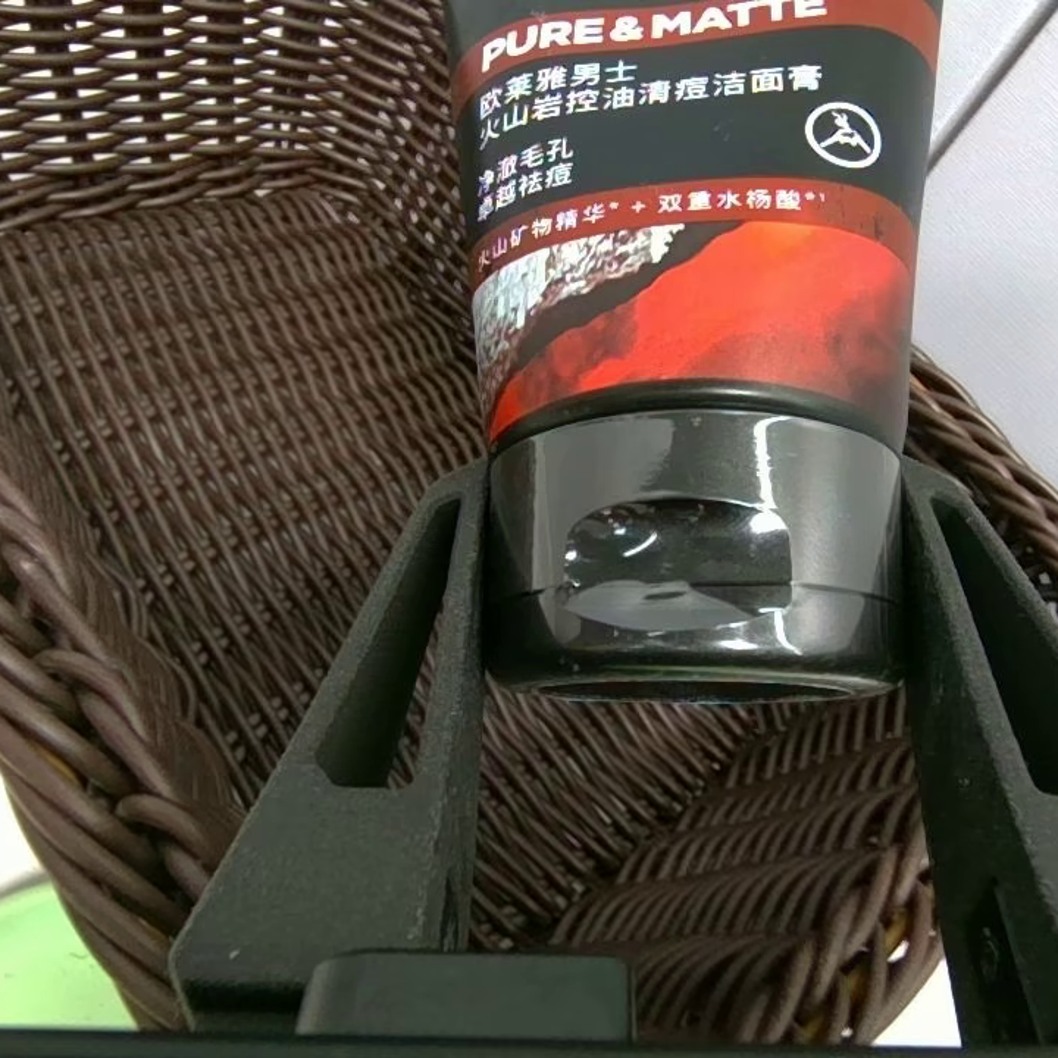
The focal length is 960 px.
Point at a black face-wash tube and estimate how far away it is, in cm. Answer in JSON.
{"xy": [692, 137], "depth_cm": 9.0}
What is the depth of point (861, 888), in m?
0.142
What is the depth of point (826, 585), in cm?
8.8
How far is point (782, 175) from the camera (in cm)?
9.0
